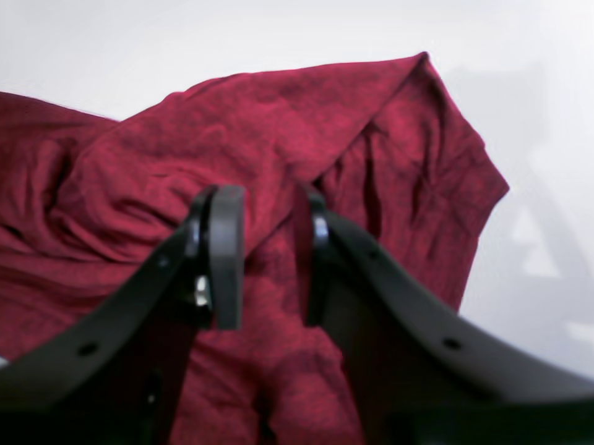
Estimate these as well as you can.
Operator: Identify the one closer to the camera: the spot at column 176, row 125 or the spot at column 148, row 292.
Robot: The spot at column 148, row 292.
Operator: What's the straight distance from the spot at column 37, row 229 over to the spot at column 128, row 265?
Robot: Approximately 0.065 meters.
Operator: Would the spot at column 133, row 46 be more than 0.4 meters from the camera in this shot?
Robot: No.
